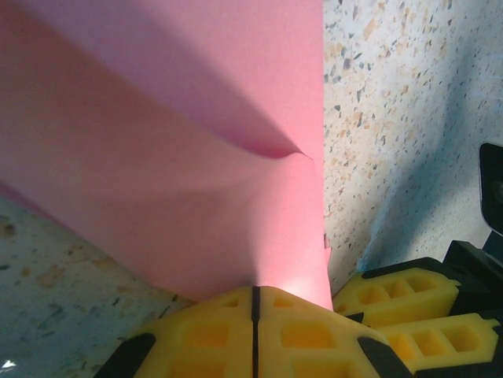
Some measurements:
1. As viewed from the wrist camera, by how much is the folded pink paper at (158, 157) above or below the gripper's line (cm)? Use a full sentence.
In the gripper frame, the folded pink paper at (158, 157)'s up/down displacement from the approach line is 5.3 centimetres up.
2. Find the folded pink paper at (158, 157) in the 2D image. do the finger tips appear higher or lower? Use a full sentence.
In the 2D image, the finger tips appear lower than the folded pink paper at (158, 157).
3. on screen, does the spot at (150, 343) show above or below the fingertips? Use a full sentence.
In the image, the spot at (150, 343) is below the fingertips.
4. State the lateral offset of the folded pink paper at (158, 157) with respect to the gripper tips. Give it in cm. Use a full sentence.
Centering the tool tip on the folded pink paper at (158, 157) calls for a sideways translation of 1.8 centimetres left.
